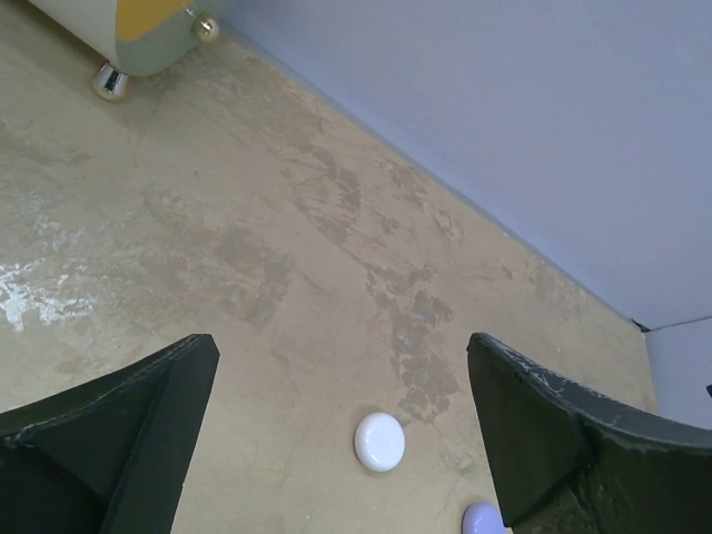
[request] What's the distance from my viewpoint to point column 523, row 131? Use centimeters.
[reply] 53.8 centimeters.
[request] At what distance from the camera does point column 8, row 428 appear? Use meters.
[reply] 0.070 meters.
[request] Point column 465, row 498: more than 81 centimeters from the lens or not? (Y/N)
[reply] N.
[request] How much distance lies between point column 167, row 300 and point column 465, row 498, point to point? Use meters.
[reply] 0.342 meters.
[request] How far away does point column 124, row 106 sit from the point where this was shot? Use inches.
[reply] 14.4 inches.
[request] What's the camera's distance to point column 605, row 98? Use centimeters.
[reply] 48.3 centimeters.
